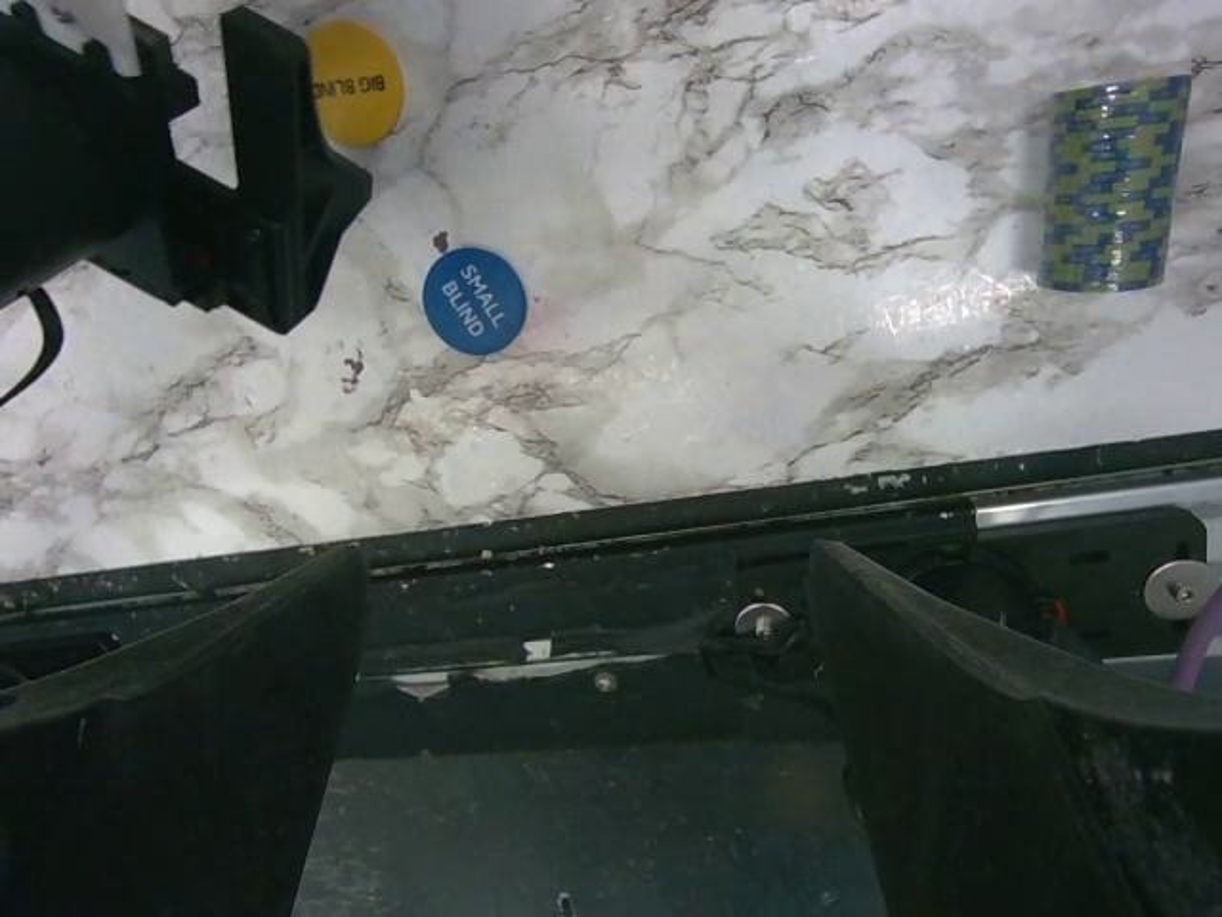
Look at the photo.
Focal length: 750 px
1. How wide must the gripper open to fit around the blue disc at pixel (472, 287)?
I'd estimate 4.9 centimetres.
